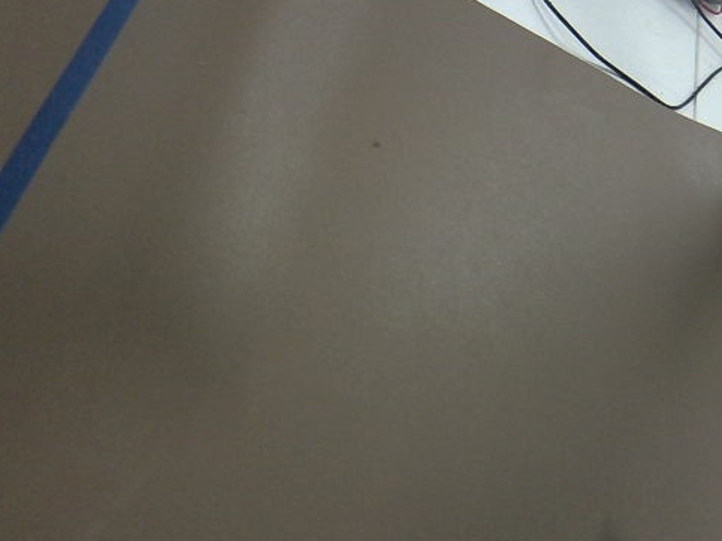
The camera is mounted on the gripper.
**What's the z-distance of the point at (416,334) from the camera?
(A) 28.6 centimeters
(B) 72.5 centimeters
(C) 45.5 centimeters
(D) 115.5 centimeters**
(A) 28.6 centimeters

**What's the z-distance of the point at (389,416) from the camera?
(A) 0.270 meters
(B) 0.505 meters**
(A) 0.270 meters

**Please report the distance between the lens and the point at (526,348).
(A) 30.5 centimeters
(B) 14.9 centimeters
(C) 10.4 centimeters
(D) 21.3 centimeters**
(A) 30.5 centimeters

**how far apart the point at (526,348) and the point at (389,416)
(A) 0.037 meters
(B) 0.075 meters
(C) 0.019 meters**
(B) 0.075 meters

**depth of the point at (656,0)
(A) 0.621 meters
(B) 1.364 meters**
(A) 0.621 meters

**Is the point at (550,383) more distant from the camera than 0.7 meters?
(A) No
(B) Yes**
(A) No

